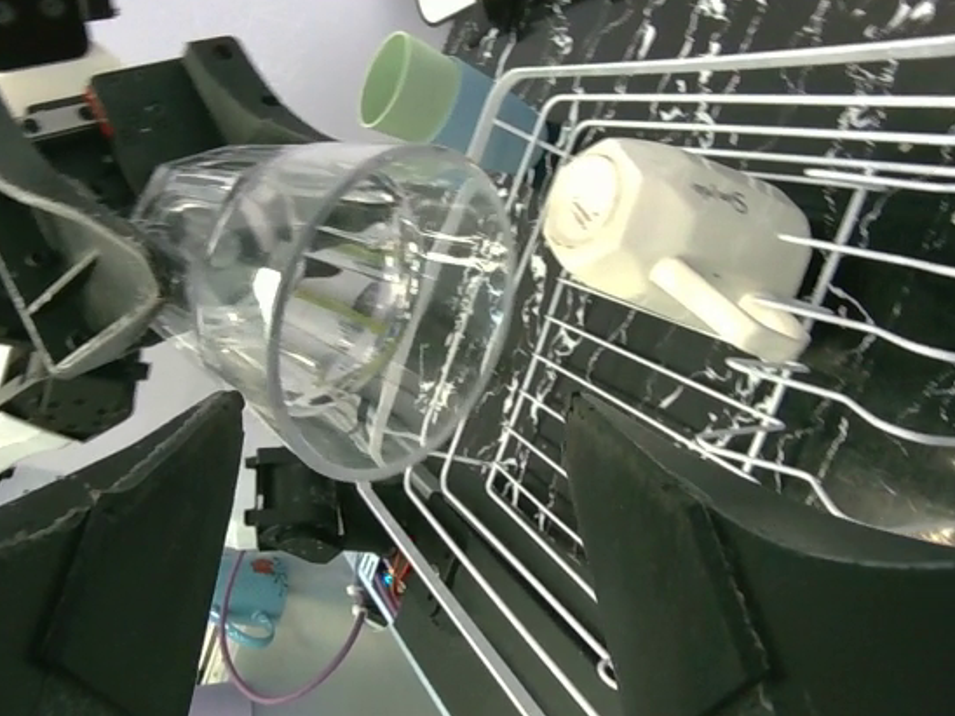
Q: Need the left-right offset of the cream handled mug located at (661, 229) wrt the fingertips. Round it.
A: Right 11 cm.
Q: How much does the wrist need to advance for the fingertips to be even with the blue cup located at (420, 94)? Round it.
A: Approx. 38 cm.
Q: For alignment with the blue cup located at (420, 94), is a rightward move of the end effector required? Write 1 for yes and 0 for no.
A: 1
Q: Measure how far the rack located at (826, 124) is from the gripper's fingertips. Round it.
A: Approx. 34 cm.
